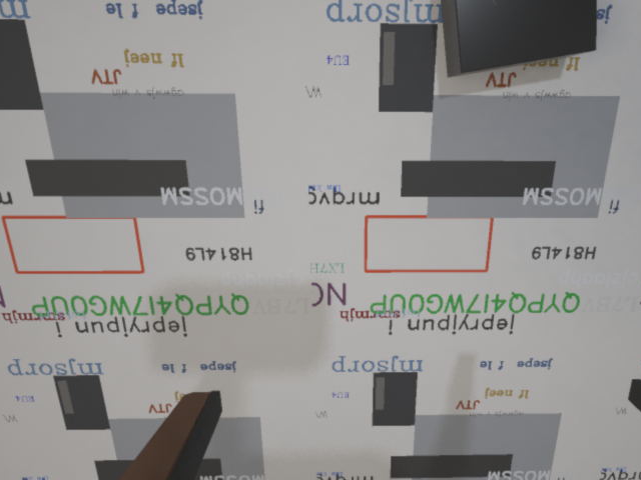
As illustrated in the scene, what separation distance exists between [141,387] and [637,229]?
272 millimetres

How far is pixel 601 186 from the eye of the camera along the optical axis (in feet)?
0.613

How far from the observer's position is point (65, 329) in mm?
227

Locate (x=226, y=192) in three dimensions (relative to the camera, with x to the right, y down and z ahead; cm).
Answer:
(-4.3, -2.2, 20.0)

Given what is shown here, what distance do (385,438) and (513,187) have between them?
0.158 m

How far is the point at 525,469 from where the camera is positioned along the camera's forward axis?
0.239 m

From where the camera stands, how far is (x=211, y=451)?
24.6 cm

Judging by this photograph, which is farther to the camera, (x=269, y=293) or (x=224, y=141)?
(x=269, y=293)

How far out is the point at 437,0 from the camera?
16.9cm

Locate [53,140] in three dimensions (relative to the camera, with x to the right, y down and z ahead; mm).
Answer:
(-119, -45, 198)

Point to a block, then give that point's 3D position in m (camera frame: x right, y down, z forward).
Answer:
(515,32), at (0.074, -0.079, 0.150)

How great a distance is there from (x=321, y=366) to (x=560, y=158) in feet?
0.525

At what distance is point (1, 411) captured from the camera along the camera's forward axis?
0.802ft

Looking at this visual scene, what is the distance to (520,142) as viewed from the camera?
18.4 centimetres

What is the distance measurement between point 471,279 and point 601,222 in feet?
0.226

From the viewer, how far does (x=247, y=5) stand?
175 mm
